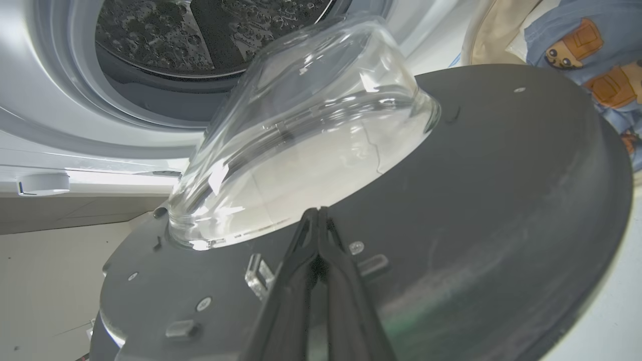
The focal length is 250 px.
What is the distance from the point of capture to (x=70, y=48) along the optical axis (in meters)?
0.163

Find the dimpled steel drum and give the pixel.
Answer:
[210, 30]

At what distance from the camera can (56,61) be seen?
0.165 metres
